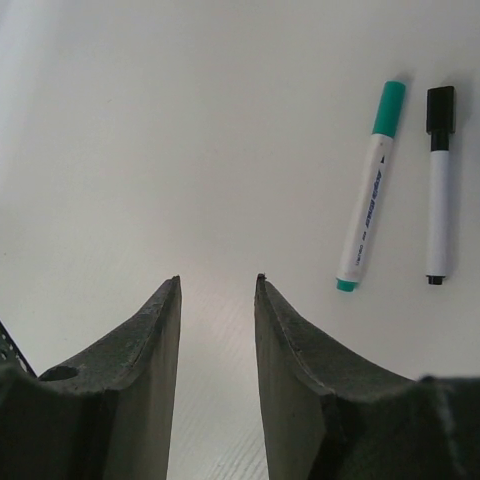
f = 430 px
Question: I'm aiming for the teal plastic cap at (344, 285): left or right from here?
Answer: right

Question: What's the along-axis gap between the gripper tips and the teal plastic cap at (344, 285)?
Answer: 5.9 centimetres

